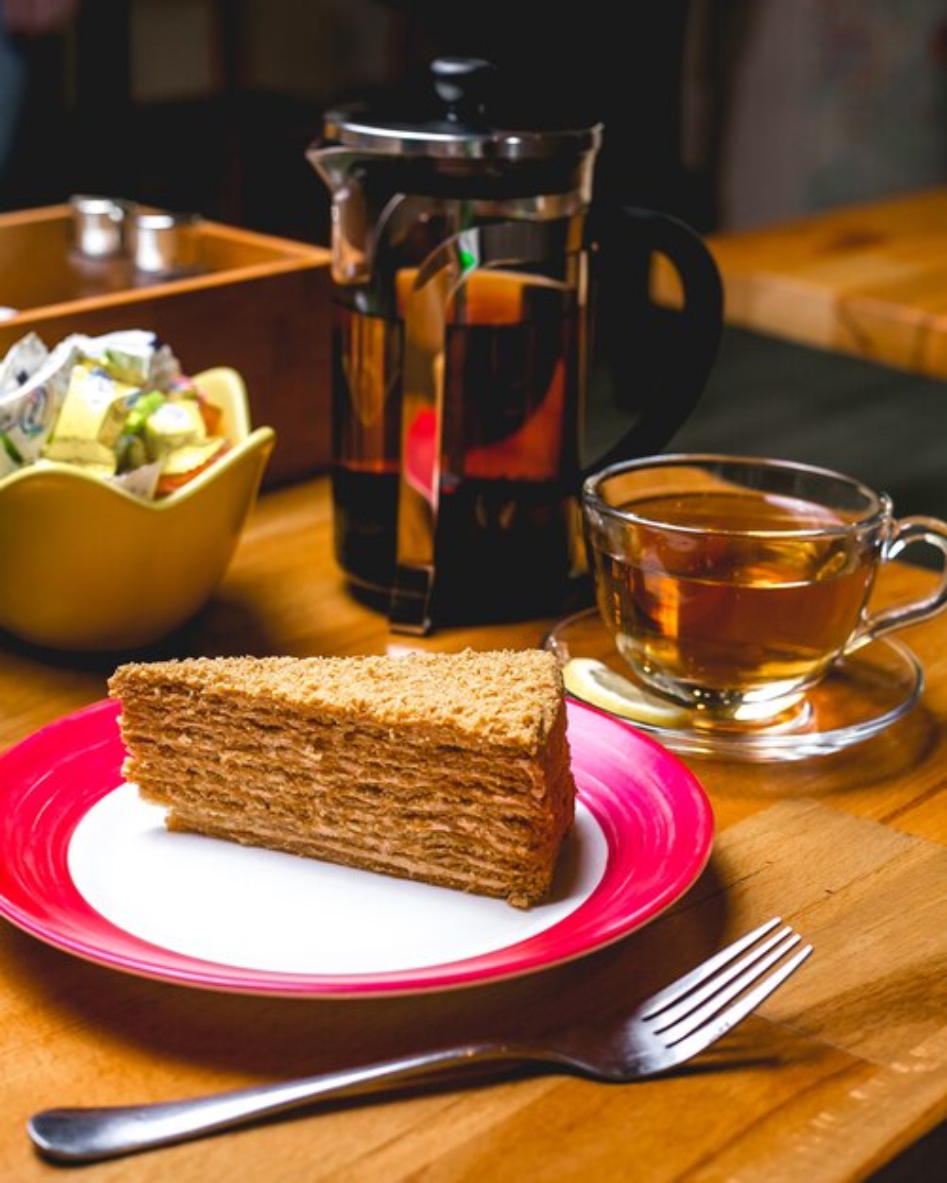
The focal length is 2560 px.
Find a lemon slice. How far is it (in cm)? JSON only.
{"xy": [619, 694], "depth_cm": 86.2}
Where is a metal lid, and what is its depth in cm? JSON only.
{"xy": [456, 121], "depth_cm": 89.9}
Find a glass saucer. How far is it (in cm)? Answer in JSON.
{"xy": [800, 737], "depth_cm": 84.5}
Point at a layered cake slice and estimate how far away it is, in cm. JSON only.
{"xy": [363, 760], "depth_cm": 75.1}
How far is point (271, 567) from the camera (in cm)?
99.6
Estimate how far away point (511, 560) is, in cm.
94.4
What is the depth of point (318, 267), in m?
1.07
